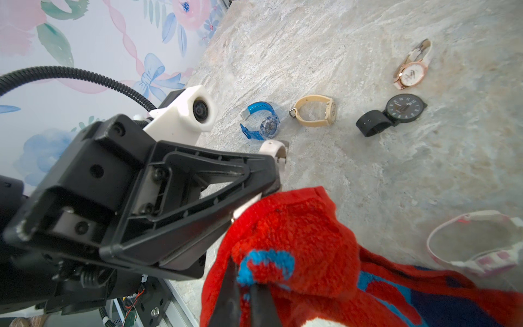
[request] need width of the black watch at (x=406, y=106)
(in centimetres)
[reply] Roughly 3.2 centimeters.
[request] Which one is deeper in the image, the black watch at (x=406, y=106) or the tan watch at (x=315, y=98)?
[reply] The tan watch.
[request] What's the camera's distance to the blue watch at (x=269, y=126)? (in centimetres)
[reply] Roughly 32.4 centimeters.
